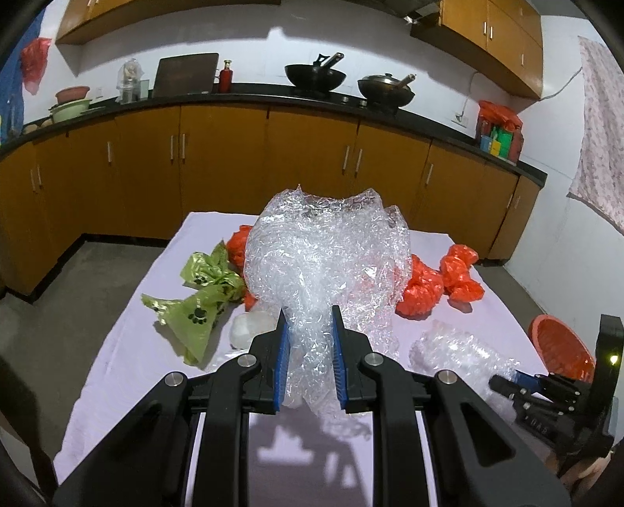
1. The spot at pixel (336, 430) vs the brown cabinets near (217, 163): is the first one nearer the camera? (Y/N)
Y
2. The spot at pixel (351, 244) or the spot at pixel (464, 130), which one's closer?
The spot at pixel (351, 244)
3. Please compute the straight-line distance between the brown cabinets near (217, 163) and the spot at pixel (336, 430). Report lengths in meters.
1.017 m
